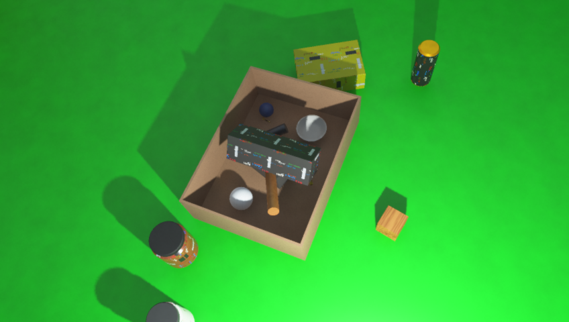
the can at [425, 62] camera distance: 112.3 centimetres
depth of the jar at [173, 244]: 96.6 centimetres
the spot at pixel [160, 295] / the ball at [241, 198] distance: 29.3 centimetres
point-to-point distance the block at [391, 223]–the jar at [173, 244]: 48.9 centimetres
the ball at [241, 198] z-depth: 106.2 centimetres
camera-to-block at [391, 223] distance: 100.5 centimetres
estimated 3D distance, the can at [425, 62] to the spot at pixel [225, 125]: 52.8 centimetres
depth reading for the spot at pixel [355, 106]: 106.8 centimetres
